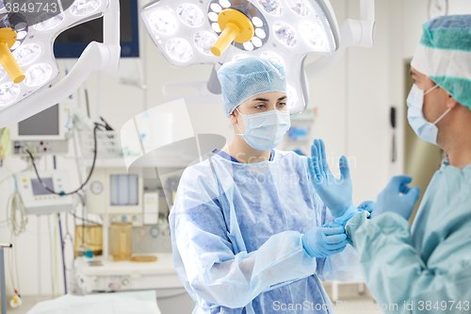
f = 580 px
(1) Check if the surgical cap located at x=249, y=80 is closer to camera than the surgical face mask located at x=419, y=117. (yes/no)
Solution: No.
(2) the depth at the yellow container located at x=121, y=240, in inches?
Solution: 111.2 in.
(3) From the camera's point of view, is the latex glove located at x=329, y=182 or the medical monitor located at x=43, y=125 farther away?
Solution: The medical monitor.
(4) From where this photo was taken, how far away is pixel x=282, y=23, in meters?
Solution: 1.580 m.
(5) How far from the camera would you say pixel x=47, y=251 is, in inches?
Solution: 140.1 in.
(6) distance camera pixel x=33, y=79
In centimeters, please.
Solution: 162.3 cm.
